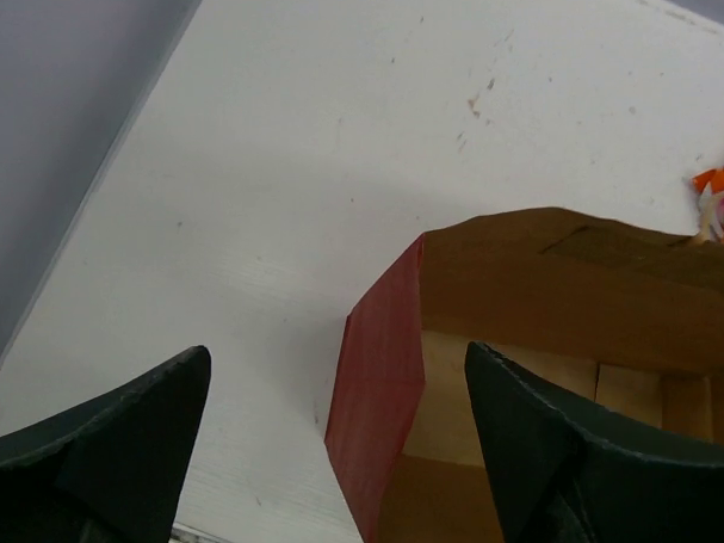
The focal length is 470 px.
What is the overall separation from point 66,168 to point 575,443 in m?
0.46

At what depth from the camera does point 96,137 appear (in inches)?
16.63

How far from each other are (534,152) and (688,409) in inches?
10.98

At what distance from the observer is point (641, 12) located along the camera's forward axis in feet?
1.75

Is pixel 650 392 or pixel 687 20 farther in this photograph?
pixel 687 20

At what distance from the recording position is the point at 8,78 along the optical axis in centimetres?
34.9

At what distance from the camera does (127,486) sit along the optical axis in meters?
0.10

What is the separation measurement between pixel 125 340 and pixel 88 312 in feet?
0.13

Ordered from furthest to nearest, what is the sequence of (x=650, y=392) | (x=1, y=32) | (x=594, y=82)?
(x=594, y=82)
(x=650, y=392)
(x=1, y=32)

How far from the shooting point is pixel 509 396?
0.364ft

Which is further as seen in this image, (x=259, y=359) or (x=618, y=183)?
(x=618, y=183)

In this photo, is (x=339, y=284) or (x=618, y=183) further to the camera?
(x=618, y=183)

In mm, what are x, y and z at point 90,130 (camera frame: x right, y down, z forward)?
(-247, -128, 419)

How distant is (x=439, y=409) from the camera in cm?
41.1

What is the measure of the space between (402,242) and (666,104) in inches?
13.74

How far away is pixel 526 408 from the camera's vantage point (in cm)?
10.1

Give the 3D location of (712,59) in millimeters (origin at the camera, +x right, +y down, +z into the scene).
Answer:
(408, -247, 533)

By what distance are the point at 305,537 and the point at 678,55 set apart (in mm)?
641

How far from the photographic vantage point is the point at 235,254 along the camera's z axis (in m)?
0.42

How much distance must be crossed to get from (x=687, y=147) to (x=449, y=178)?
28.0cm

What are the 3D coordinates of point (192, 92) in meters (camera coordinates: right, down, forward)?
(-0.162, -0.171, 0.444)

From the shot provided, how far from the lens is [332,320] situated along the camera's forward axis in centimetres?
41.8

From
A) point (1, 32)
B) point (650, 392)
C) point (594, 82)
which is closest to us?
point (1, 32)
